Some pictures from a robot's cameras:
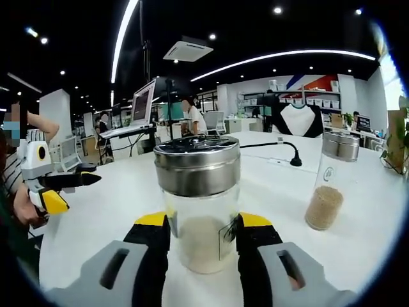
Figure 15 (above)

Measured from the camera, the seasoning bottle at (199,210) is 0.068 m away.
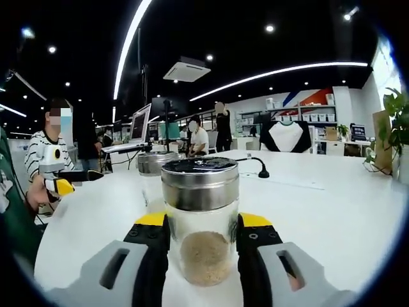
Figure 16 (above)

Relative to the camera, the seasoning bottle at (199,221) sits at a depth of 0.074 m.
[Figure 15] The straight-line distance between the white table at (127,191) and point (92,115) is 5.789 m.
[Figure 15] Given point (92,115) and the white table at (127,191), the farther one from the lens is point (92,115).
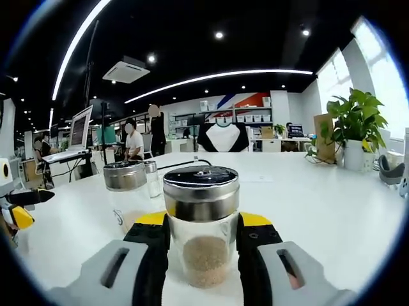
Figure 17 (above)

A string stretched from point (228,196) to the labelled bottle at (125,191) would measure 0.107 m.
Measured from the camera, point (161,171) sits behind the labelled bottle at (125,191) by 0.430 m.
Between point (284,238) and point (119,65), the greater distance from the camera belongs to point (119,65).
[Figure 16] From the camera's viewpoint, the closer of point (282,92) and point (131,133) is point (131,133).
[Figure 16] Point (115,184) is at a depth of 0.390 m.
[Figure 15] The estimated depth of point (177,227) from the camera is 0.077 m.
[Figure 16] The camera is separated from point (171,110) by 2.028 m.
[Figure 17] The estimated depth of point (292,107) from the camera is 4.102 m.
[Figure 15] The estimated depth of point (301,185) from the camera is 0.217 m.
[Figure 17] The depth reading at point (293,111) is 4.098 m.
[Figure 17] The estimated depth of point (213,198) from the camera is 0.073 m.
